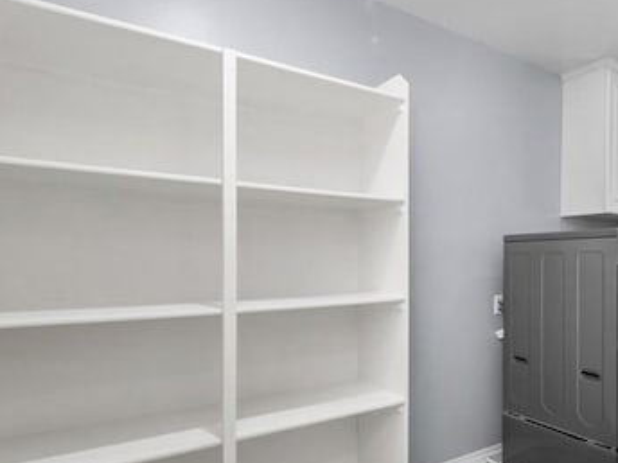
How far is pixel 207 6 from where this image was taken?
1914 millimetres

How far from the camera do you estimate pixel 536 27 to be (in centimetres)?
221

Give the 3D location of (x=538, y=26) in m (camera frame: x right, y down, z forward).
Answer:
(1.17, -1.05, 2.19)

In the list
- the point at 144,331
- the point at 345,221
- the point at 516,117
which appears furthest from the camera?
the point at 516,117

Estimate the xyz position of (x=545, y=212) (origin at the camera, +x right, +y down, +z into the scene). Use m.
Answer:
(1.47, -0.13, 2.60)

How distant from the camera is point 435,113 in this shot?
229 cm

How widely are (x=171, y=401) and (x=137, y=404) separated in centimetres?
11

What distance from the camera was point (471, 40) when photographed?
2.41 meters

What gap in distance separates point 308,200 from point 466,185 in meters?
1.03

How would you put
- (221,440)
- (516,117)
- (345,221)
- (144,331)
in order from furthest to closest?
(516,117)
(345,221)
(144,331)
(221,440)

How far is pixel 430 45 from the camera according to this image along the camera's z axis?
7.56 ft

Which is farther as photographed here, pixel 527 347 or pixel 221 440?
pixel 527 347

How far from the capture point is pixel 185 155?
1822 millimetres

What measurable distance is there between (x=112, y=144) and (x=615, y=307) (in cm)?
198

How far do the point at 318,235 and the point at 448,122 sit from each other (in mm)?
961

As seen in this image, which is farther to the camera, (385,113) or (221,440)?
(385,113)

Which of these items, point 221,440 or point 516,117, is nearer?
point 221,440

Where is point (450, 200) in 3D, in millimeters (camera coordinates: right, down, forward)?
(751, -168, 2308)

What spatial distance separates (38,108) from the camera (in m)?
1.68

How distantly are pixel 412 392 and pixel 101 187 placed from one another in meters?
1.57

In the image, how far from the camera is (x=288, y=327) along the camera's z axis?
1916mm

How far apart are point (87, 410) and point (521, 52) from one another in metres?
2.64

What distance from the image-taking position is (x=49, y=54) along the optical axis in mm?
1630
